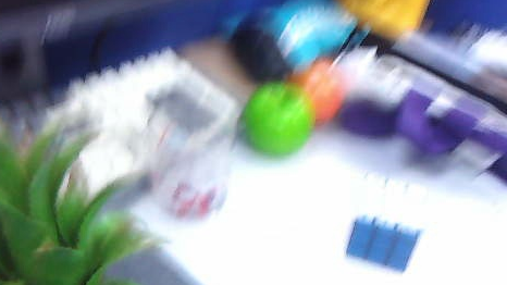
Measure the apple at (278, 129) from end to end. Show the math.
Real size ≈ 8.1 cm
Endpoints: (278, 83), (278, 155)
Size in the image = 155 - 83 = 72 px
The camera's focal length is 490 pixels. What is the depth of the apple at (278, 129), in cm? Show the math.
Distance from the camera = focal length · real size / size in the image = 490 · 8.1 / 72 = 55.1 cm
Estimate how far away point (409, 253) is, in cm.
43.0
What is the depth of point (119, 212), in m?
0.46
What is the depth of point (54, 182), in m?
0.19
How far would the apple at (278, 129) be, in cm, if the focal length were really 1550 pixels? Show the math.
Distance from the camera = focal length · real size / size in the image = 1550 · 8.1 / 72 = 174.4 cm
